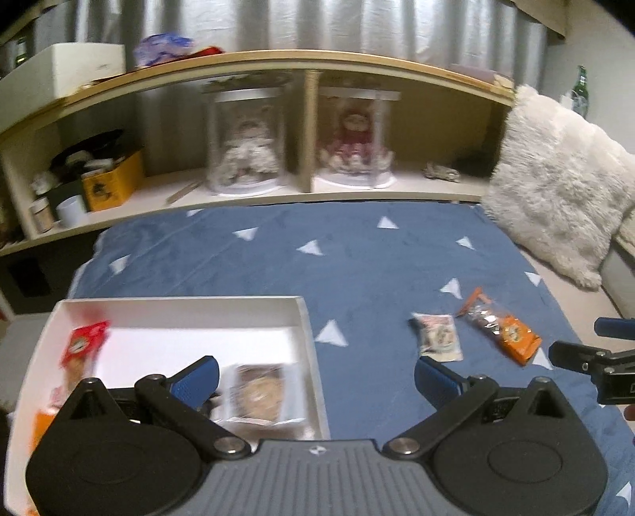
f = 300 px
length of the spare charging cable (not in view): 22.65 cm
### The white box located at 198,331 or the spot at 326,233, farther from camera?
the spot at 326,233

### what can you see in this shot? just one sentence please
there's a white tray with packets in it, more packets on a patterned cloth, a fluffy white cushion, a green bottle, a curved shelf with two clear display cases holding plush toys, and a black gripper in front.

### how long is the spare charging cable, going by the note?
22.65 cm

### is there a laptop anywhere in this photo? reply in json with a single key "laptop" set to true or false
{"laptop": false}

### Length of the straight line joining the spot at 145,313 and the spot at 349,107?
about 21.7 inches

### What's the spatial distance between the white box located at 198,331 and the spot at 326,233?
about 10.1 inches

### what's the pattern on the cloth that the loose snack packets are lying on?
it's a blue cloth with small white triangles on it.

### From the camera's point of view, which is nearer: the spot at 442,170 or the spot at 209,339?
the spot at 209,339

